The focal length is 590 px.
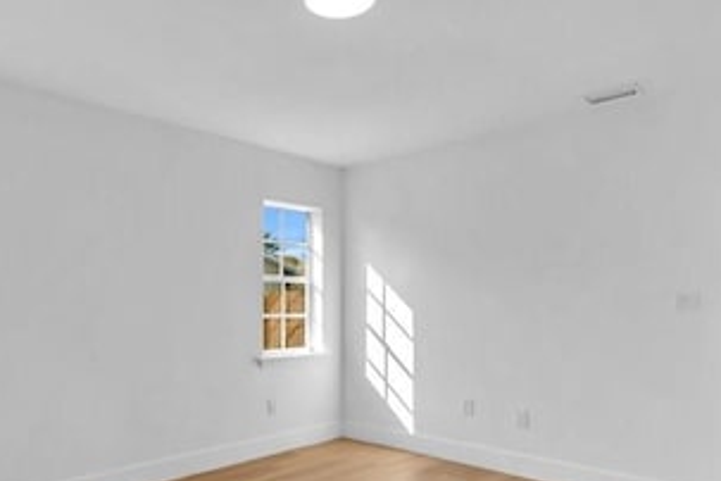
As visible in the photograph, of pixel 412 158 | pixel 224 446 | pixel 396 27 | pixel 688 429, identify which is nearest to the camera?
pixel 396 27

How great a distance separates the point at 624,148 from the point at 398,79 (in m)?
1.60

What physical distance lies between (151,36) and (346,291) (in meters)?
3.12

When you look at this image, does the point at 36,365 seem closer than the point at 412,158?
Yes

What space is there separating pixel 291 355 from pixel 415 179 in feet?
6.04

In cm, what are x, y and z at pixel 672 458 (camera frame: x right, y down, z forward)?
(190, 136, 365)

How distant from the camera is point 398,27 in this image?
2.97m

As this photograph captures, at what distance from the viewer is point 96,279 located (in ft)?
12.3

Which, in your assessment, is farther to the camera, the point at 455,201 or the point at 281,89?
the point at 455,201

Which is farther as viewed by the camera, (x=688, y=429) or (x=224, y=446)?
(x=224, y=446)

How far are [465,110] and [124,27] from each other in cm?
226

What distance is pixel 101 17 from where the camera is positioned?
2.78m

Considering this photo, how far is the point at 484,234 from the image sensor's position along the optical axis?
4708 millimetres

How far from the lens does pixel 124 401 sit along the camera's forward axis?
3.80 m

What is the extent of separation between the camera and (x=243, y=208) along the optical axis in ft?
15.7

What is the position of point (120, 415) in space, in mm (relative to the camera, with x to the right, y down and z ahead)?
(-1639, 1195, 3762)

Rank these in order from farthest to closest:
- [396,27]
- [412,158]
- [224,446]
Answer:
1. [412,158]
2. [224,446]
3. [396,27]

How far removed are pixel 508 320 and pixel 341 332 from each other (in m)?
1.69

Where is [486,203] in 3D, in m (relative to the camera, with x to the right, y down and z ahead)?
(0.94, -0.24, 4.73)

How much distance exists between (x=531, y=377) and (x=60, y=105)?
367 centimetres

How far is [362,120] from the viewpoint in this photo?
14.2 ft

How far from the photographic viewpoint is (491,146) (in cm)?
476

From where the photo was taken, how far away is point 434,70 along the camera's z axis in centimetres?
350
